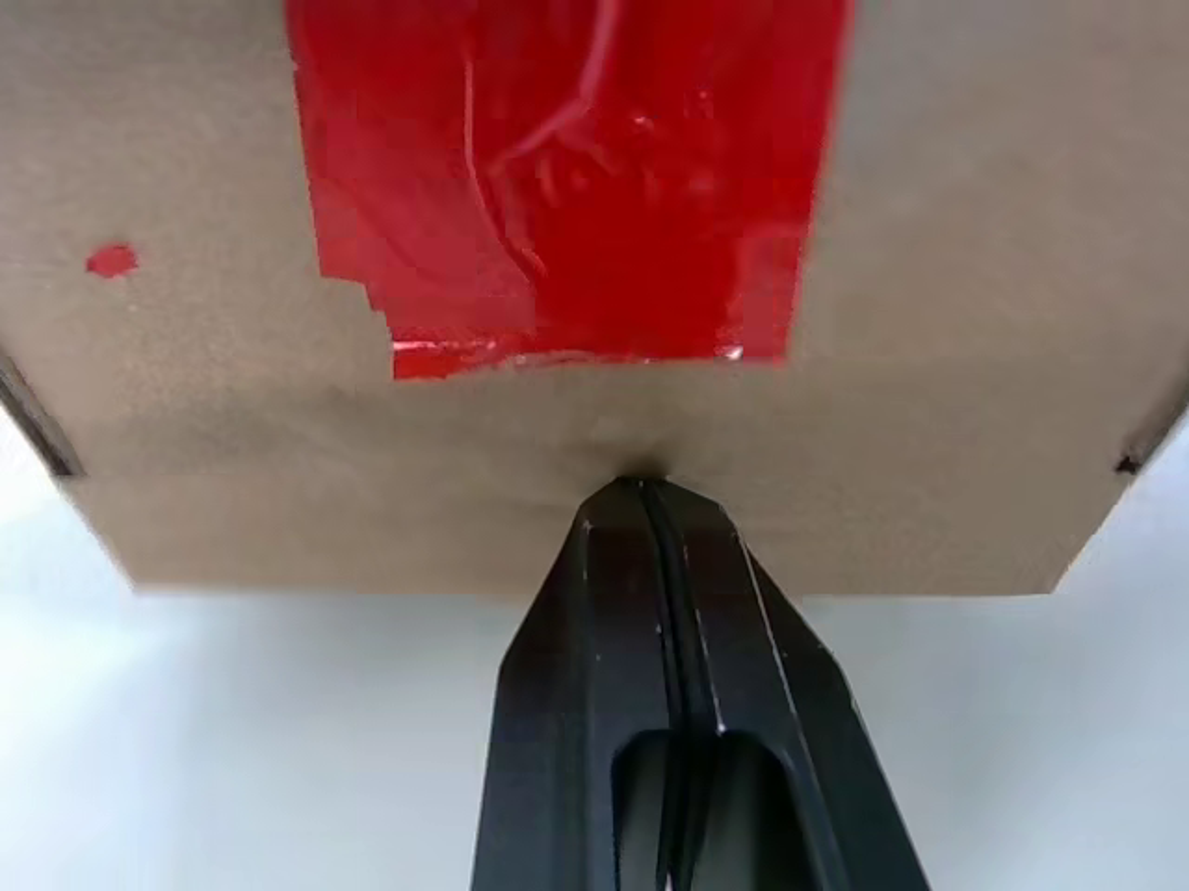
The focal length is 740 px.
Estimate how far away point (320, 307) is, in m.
0.072
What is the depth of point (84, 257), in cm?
7.0
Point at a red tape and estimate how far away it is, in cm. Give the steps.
Location: (556, 167)
Edges: (309, 189), (814, 189)
Apparent size = 814 - 309 = 505 px
Actual size ≈ 4.5 cm
Depth = focal length · actual size / apparent size = 740 · 4.5 / 505 = 6.6 cm
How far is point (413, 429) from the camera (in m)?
0.083
